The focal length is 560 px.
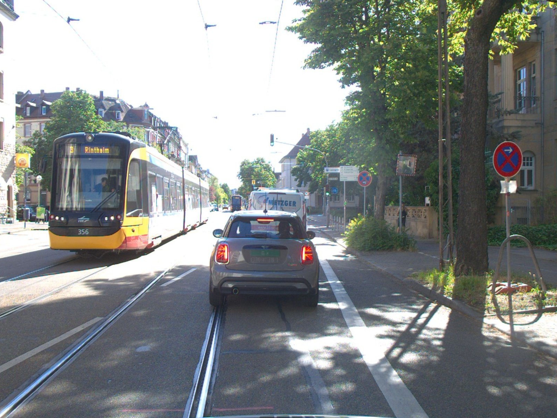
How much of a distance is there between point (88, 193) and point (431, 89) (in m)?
12.4

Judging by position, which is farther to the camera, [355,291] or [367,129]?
[367,129]

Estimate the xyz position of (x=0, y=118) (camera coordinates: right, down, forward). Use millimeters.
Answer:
(-20132, -6240, 40472)

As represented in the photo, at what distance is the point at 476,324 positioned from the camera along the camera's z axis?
26.3ft

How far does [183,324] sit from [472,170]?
22.2ft

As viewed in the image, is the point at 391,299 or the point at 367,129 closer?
the point at 391,299

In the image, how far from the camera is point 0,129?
40979mm

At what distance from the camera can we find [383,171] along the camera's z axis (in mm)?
21030

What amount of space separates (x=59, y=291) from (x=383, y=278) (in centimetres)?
682

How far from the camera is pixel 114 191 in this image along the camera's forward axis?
16528 millimetres

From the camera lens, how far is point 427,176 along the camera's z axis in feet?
75.2

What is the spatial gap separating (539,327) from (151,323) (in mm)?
5227

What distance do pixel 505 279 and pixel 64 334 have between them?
7.87 meters

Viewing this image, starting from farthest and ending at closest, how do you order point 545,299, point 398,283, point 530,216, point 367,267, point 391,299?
1. point 530,216
2. point 367,267
3. point 398,283
4. point 391,299
5. point 545,299

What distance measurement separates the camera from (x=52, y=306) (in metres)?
8.60

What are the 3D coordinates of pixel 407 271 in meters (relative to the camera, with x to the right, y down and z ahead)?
(3.16, 1.47, 13.81)

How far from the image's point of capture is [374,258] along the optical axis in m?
17.7

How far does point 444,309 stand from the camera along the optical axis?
9114mm

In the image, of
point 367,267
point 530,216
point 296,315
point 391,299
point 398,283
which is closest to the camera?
point 296,315

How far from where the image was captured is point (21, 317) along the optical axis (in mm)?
7742

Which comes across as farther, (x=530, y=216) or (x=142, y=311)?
(x=530, y=216)

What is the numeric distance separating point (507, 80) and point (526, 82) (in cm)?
232

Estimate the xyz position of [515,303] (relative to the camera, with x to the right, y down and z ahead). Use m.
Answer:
(3.76, 1.44, 8.97)
